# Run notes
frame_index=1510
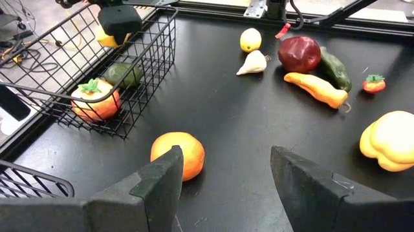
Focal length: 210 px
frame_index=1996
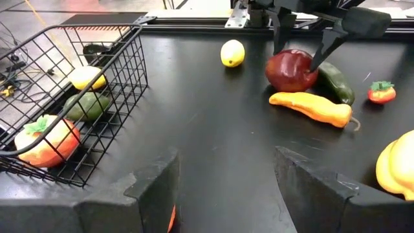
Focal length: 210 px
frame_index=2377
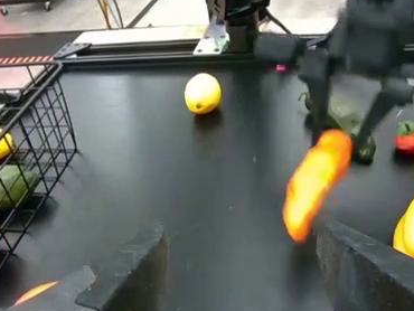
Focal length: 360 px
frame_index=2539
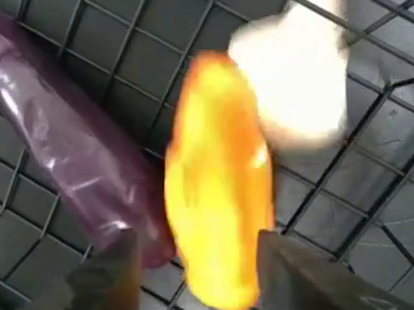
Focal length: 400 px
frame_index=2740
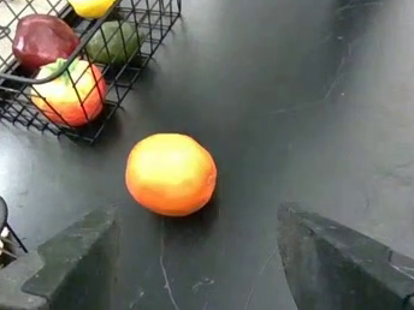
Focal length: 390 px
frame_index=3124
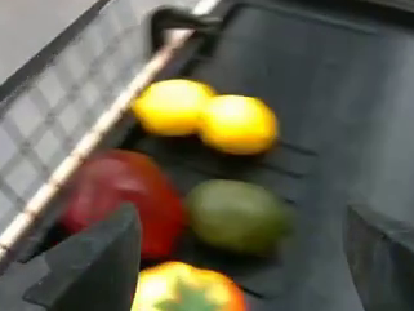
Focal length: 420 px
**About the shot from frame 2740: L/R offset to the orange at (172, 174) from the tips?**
Left 0.005 m.

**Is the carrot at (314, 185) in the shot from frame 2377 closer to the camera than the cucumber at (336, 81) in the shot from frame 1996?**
Yes.

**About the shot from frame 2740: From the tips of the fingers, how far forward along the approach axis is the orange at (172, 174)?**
0.186 m.

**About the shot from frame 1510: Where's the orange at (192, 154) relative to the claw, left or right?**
Left.

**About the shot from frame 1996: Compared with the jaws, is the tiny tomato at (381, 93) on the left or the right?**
Right.

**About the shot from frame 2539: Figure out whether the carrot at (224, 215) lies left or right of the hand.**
Right.

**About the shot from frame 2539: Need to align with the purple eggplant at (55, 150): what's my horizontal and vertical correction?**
Left 0.056 m; up 0.009 m.

